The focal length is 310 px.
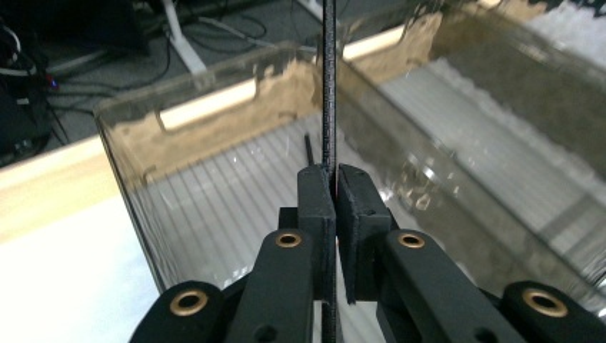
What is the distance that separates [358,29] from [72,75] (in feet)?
4.894

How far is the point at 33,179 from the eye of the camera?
0.879ft

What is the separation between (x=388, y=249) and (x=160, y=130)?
223 mm

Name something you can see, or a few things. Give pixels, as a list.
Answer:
- black chopstick [329, 86]

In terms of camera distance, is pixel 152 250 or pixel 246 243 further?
pixel 246 243

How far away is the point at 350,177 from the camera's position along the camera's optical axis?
0.097 m

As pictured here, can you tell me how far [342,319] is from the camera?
0.204m

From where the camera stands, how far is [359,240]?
3.07 inches

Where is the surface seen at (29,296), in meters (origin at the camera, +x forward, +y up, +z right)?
(0.206, -0.084, -0.183)

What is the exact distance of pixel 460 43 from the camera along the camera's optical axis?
0.333m

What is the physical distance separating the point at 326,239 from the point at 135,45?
1418 millimetres

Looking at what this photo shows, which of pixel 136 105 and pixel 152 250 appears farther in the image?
pixel 136 105

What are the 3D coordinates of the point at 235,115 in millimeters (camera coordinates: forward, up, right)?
(275, 50, -60)

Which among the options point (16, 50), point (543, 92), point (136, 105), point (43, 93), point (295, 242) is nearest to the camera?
point (295, 242)

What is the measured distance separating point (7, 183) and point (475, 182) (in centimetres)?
36.3

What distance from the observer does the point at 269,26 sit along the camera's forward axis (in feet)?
5.185

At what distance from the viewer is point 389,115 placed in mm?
219

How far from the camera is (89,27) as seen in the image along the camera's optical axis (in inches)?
47.35
